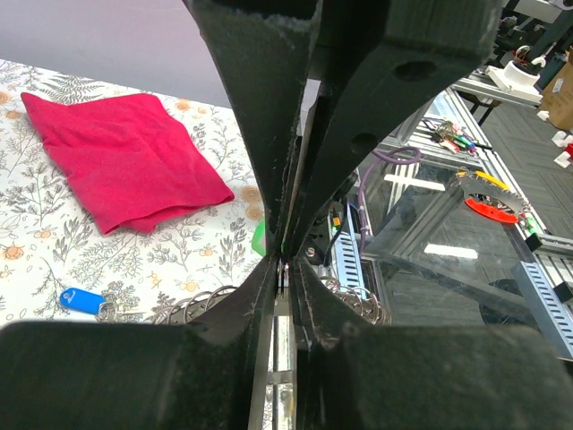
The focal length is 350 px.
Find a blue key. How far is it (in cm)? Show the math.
Location: (76, 299)
Edges: (61, 294), (99, 306)
Apparent size = √((99 − 61)² + (306 − 294)²) = 40 px
Physical size ≈ 4.3 cm
Depth = focal length × physical size / apparent size = 350 × 4.3 / 40 = 37.6 cm
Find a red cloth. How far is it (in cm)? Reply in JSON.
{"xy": [136, 170], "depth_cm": 50.8}
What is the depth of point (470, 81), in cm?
117.7
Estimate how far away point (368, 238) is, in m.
0.581
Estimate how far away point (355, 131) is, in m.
0.087
